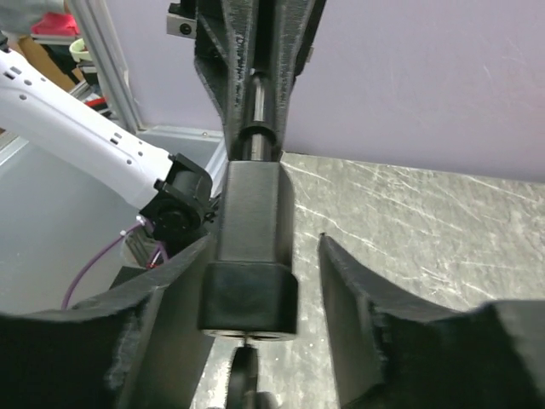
ok so the spot at pixel (288,75) and the spot at pixel (157,342), which one is further away from the camera in this shot
Answer in JSON. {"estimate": "spot at pixel (288,75)"}
Can you tell how far the spot at pixel (380,20) is from the camera (meters)? Answer in JSON. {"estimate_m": 0.484}
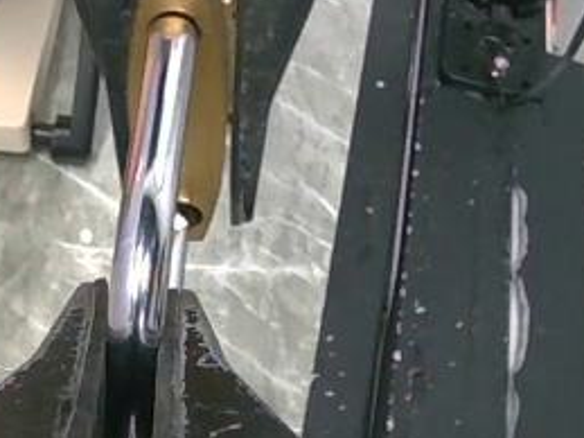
Can you tell how far the spot at pixel (434,403) is from the camera (meters)? Answer in JSON. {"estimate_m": 0.467}
